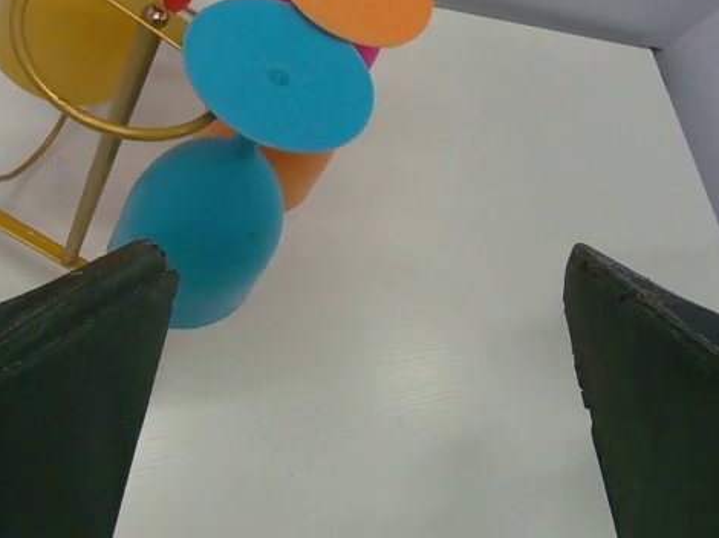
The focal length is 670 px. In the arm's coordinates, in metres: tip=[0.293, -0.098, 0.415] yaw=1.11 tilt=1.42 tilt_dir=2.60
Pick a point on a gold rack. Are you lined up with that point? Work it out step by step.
Gold rack: at (162, 26)
Where the gripper would land if lowered straight down: (122, 453)
Error right in the image ≈ -0.048 m (measured in the arm's xy plane; from this camera angle, the point appears right of the landing spot)
Error up in the image ≈ 0.108 m
Image right, in the arm's axes = (cos(yaw), sin(yaw)) = (cos(1.11), sin(1.11)) = (0.445, 0.896)
Image up, in the arm's axes = (-sin(yaw), cos(yaw)) = (-0.896, 0.445)
Move = error right × image right + error up × image up = -0.048 × (0.445, 0.896) + 0.108 × (-0.896, 0.445) = (-0.118, 0.005) m
Goal = tip + move = (0.293, -0.098) + (-0.118, 0.005) = (0.175, -0.093) m
Length of the move = √((-0.118)² + 0.005²) = 0.118 m
Lined up (within 0.02 m)? 0.118 ≥ 0.02, so no
